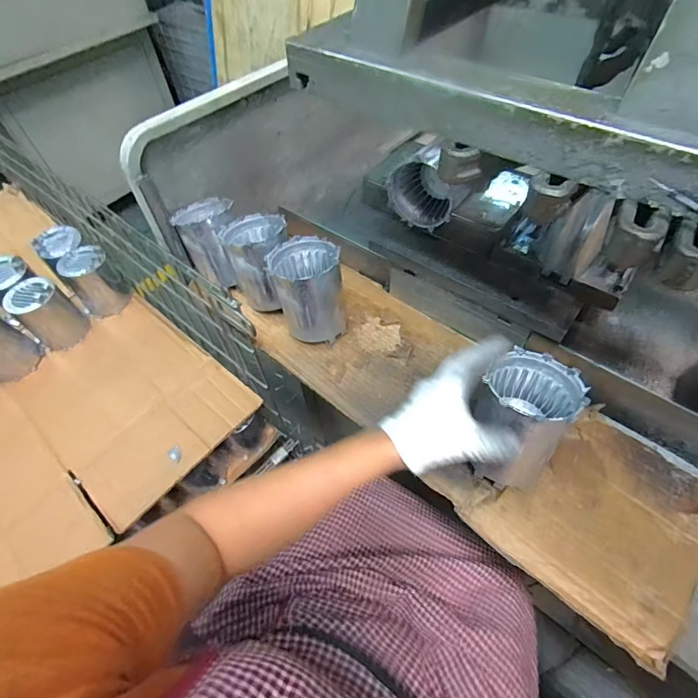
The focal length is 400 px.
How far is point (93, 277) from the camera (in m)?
0.776
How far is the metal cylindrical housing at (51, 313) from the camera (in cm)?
77.4
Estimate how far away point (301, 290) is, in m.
0.519
